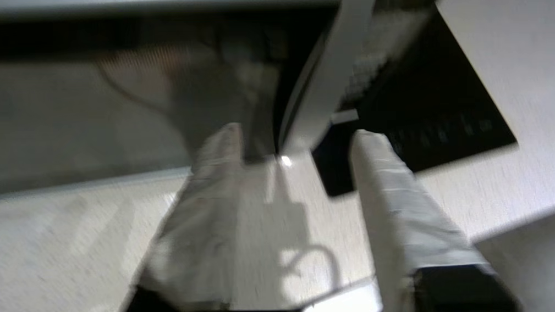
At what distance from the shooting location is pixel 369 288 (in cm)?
41.6

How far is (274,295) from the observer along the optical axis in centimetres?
39.1

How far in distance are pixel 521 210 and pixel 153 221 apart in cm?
47.0

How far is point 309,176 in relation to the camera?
0.448 metres

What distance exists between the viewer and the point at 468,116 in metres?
0.528

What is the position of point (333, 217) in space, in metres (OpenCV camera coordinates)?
(0.066, 0.074, 0.435)

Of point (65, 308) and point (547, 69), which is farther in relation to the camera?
point (547, 69)

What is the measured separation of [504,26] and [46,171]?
707mm

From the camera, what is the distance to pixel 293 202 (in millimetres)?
433

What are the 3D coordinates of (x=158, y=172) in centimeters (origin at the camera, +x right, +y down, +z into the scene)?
(-13.6, 1.9, 40.9)

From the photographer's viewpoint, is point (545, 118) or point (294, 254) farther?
point (545, 118)

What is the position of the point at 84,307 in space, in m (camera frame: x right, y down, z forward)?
(-0.193, 0.152, 0.354)

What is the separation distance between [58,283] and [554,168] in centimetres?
65.0

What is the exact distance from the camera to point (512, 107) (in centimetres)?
55.7

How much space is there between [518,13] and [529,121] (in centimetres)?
21.7

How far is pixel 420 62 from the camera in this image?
21.50 inches

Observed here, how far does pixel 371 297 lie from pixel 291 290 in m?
0.094

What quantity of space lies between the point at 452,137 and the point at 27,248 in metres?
0.535

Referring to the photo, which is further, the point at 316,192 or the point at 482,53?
the point at 482,53

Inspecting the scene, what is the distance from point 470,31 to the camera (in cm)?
60.0

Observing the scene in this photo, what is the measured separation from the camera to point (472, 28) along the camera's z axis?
23.72 inches
